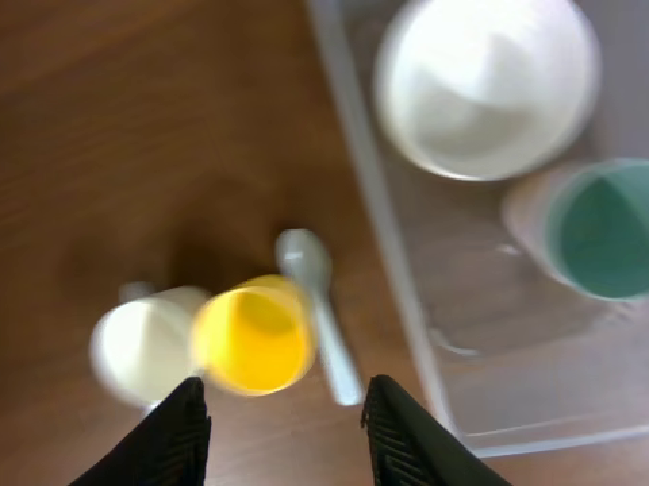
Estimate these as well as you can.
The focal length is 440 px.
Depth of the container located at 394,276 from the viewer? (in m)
0.37 meters
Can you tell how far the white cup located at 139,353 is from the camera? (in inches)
13 inches
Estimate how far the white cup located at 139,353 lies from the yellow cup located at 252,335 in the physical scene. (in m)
0.09 meters
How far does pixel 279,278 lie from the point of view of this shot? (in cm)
36 centimeters
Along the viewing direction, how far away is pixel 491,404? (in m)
0.38 meters
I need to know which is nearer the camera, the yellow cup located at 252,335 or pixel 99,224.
the yellow cup located at 252,335
